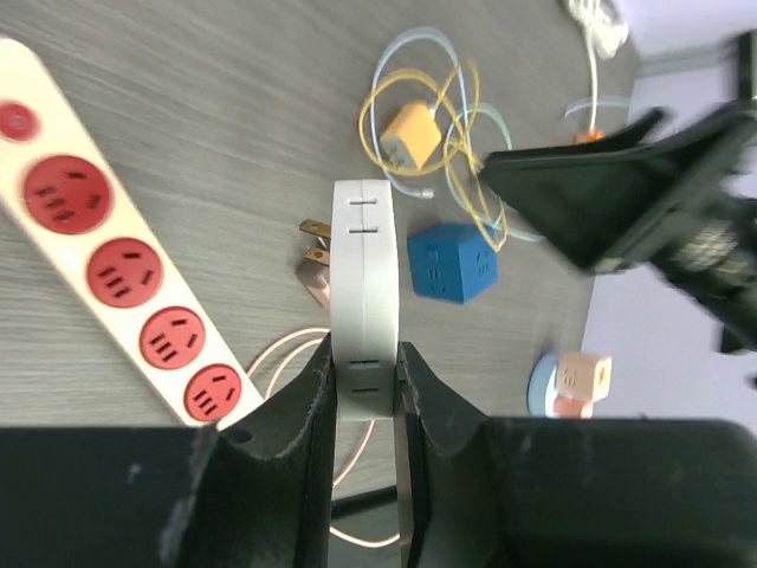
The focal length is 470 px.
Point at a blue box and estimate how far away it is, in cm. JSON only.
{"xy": [453, 263], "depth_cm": 40.9}
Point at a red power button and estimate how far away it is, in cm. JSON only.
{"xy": [19, 124], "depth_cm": 20.2}
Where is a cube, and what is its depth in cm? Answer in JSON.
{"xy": [582, 379], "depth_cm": 64.9}
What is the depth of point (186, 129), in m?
0.278
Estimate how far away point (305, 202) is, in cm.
35.0
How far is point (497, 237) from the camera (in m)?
0.550
